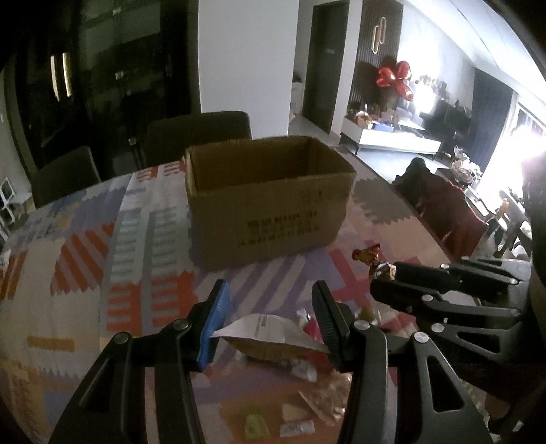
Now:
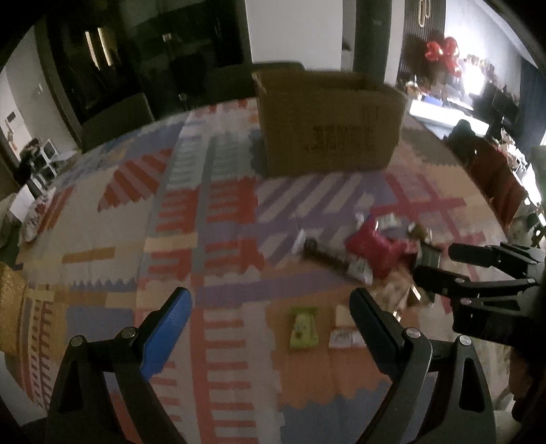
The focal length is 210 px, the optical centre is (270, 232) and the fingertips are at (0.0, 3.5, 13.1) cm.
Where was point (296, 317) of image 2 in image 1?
[246, 417]
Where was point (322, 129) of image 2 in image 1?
[258, 223]
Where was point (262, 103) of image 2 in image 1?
[191, 204]
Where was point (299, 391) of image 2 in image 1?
out of view
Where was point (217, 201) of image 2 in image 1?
[159, 301]
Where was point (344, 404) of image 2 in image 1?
out of view
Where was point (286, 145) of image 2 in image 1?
[221, 244]
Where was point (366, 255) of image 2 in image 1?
[308, 357]
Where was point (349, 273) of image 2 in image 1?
[292, 374]
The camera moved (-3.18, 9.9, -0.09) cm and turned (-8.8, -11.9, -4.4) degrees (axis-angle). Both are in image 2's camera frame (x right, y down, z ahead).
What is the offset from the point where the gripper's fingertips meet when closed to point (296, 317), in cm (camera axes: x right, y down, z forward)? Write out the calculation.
Match in image 1: (246, 417)
Lens distortion: too large to triangulate
Estimated depth ≈ 21.5 cm
Right of the camera ≈ 2.8 cm
Down from the camera ≈ 9.3 cm
From the fingertips = (right, down, depth) − fingertips = (2.8, 9.3, 21.5) − (0.0, 3.5, 13.1) = (2.8, 5.8, 8.4) cm
If I closed now, would that point be between the fingertips? no
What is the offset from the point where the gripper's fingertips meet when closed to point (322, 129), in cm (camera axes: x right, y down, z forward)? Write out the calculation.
Match in image 1: (258, 223)
Lens distortion: too large to triangulate
Estimated depth ≈ 27.3 cm
Right of the camera ≈ 7.6 cm
Down from the camera ≈ -15.0 cm
From the fingertips = (right, down, depth) − fingertips = (7.6, -15.0, 27.3) − (0.0, 3.5, 13.1) = (7.6, -18.5, 14.2) cm
If I closed now, would that point be between the fingertips? no
